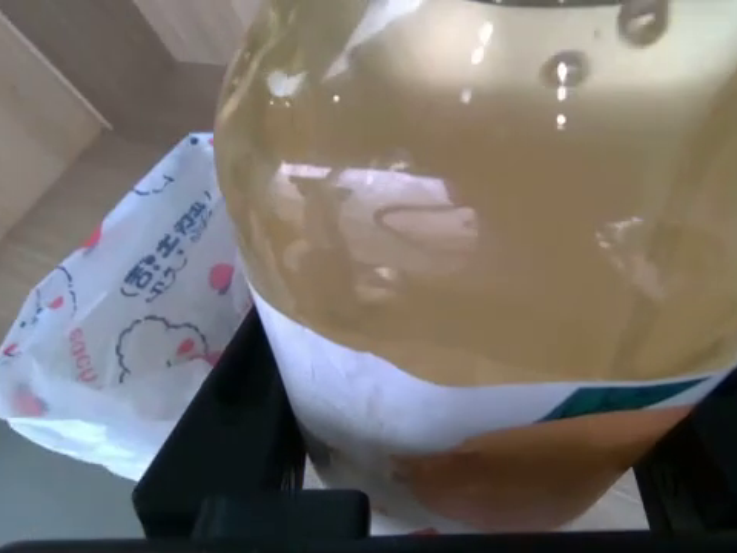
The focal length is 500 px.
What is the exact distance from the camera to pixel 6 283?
627 mm

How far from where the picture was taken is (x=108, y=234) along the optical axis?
384mm

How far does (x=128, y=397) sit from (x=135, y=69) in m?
0.505

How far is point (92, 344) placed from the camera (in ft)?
1.389

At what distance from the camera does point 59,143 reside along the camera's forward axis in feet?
2.261

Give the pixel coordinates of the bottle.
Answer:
(516, 231)

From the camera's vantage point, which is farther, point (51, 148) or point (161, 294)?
point (51, 148)

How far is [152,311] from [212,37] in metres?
0.423

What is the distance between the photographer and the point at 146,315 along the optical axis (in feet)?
1.527

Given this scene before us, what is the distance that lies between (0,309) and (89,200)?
16.2 centimetres

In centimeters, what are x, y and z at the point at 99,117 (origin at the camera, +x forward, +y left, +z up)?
(71.6, 36.8, 21.9)

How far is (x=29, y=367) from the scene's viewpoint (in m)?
0.375

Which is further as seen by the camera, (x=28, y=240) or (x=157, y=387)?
(x=28, y=240)

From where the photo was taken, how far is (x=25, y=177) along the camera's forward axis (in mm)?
669

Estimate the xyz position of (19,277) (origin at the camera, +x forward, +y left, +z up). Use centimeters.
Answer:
(62.6, 41.3, -0.1)

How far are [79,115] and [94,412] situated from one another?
47.2cm

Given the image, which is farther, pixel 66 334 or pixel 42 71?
pixel 42 71

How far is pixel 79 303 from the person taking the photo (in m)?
0.386
